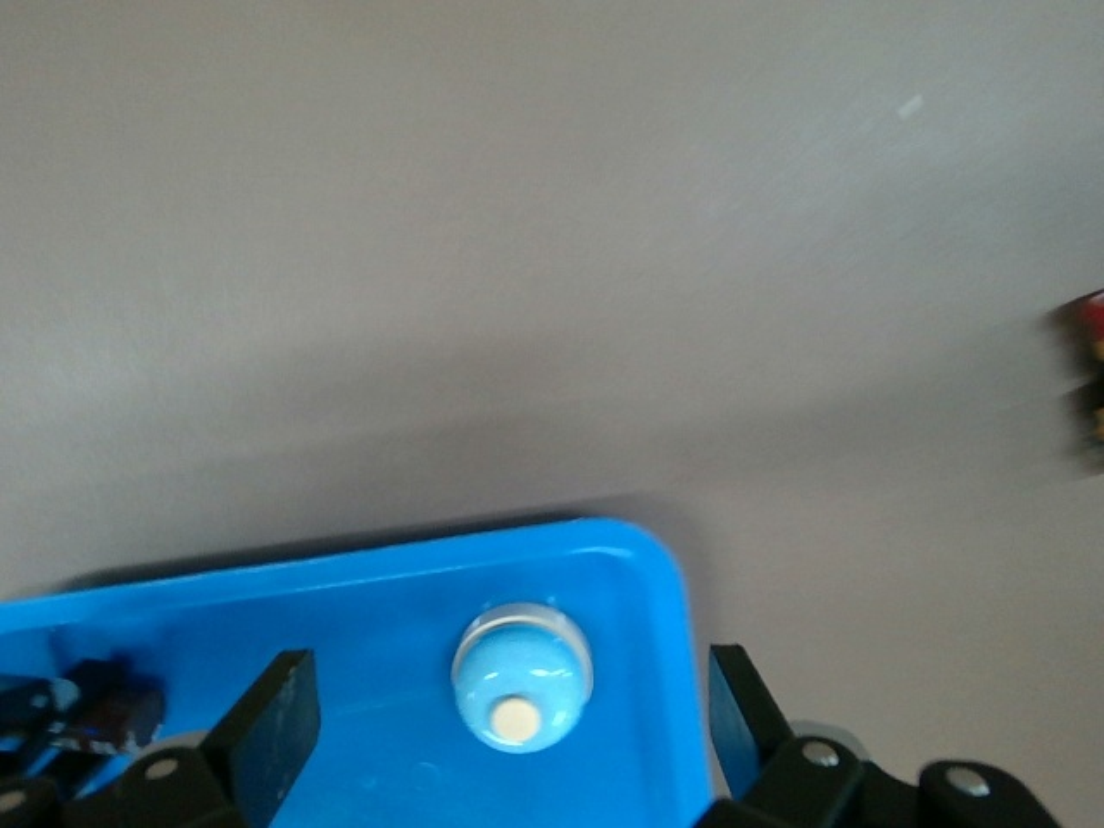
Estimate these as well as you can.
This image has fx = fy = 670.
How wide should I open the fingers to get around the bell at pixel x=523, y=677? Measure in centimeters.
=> approx. 6.3 cm
